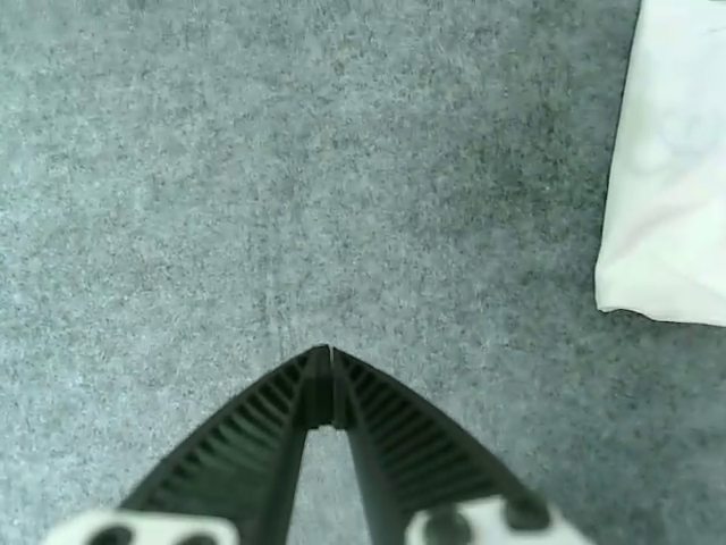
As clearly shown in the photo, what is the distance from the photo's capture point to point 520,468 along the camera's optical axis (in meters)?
0.258

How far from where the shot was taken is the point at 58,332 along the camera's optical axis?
10.96 inches

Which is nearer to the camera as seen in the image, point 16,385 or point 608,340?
point 608,340

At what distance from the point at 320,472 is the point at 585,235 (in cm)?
17.9

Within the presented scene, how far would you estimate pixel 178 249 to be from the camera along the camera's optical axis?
10.68 inches

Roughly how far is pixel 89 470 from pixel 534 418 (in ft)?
0.781

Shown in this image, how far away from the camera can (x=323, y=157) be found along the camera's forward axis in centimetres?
26.3

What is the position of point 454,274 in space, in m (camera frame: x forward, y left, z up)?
(0.258, -0.047, 0.000)

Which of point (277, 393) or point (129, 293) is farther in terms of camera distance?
point (129, 293)

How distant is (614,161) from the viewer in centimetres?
24.9

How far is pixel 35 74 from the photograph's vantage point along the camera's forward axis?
0.905 ft

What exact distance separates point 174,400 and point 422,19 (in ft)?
0.769

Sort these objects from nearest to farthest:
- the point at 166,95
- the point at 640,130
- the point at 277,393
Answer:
the point at 277,393 → the point at 640,130 → the point at 166,95

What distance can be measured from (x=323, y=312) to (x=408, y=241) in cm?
5.7

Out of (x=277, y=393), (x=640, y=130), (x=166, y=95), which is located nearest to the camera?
(x=277, y=393)

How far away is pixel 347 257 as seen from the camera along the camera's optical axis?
0.263 meters

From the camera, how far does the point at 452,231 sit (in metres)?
0.258

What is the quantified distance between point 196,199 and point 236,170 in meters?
0.026

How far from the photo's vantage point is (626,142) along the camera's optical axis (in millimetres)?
249

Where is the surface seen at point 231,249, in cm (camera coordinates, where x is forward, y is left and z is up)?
(26.8, 6.8, 1.3)

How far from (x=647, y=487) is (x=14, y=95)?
0.386 metres

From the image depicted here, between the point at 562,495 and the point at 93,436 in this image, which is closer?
the point at 562,495

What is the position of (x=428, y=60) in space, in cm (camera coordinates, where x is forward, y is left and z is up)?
(25.7, -3.3, 10.7)
